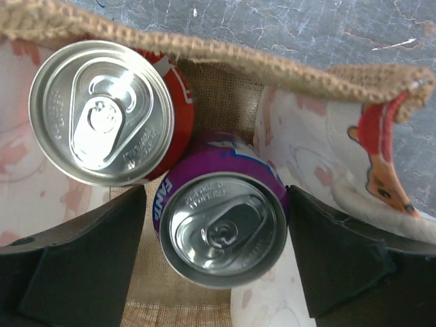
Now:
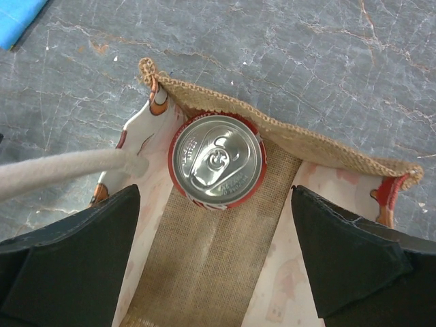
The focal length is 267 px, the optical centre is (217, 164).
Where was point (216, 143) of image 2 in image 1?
moved
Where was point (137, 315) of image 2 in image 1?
hidden
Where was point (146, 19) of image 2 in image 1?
out of view
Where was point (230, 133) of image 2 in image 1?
moved
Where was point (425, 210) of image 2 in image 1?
hidden
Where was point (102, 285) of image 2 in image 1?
on the gripper
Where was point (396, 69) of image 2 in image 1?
out of view
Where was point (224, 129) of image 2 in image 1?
moved
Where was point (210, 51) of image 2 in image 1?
out of view
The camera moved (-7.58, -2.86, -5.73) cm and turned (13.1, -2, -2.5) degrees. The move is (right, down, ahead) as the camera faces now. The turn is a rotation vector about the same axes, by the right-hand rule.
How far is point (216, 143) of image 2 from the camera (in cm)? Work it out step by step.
In image 1: it moved, so can't triangulate
Estimated depth: about 15.7 cm
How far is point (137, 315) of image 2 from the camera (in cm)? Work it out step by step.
In image 1: hidden, so can't triangulate
Estimated depth: about 27.0 cm
